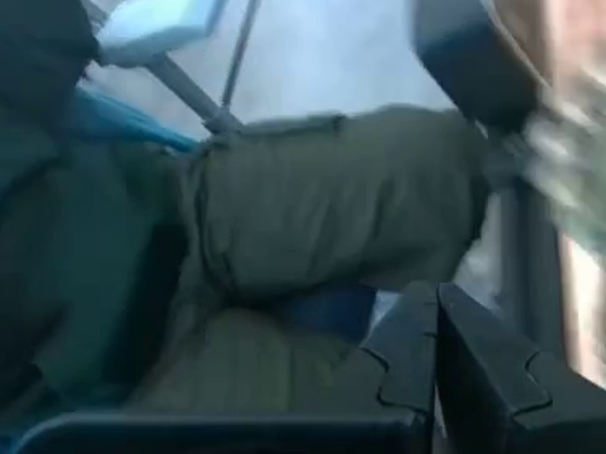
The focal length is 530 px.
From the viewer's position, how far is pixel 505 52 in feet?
0.475

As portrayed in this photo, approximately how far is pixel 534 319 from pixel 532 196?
0.129ft

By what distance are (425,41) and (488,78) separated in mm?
24

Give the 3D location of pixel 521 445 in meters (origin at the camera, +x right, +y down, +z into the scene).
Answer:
(0.023, 0.023, 0.053)

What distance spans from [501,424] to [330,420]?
0.106ft

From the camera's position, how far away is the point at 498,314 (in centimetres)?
15.0

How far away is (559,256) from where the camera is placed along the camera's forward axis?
143 millimetres

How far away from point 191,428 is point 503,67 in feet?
0.473

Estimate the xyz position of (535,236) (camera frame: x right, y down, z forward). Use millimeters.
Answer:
(70, 3, 151)

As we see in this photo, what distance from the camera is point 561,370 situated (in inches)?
2.50

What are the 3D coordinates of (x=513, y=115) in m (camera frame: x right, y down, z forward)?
(0.071, -0.038, 0.169)

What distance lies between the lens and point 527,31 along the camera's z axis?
0.527ft

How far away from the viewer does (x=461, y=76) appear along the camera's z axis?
0.510ft

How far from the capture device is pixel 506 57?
146 mm

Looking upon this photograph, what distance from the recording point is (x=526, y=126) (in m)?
0.169

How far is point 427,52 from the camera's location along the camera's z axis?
0.150 m

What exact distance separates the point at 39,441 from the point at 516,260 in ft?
0.459
